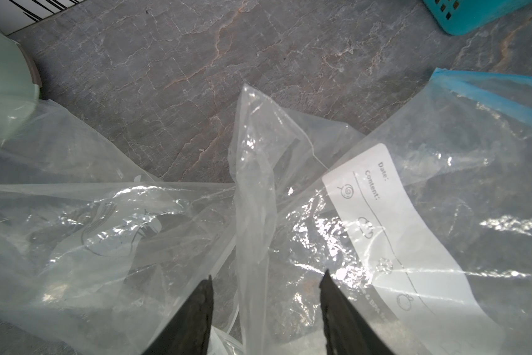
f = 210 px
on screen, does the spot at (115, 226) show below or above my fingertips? Above
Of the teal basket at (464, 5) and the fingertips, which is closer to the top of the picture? The teal basket at (464, 5)
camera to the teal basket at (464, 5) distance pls Approximately 199 millimetres
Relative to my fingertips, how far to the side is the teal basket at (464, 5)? 191 millimetres to the right
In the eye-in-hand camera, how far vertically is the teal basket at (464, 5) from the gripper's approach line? 130 millimetres up
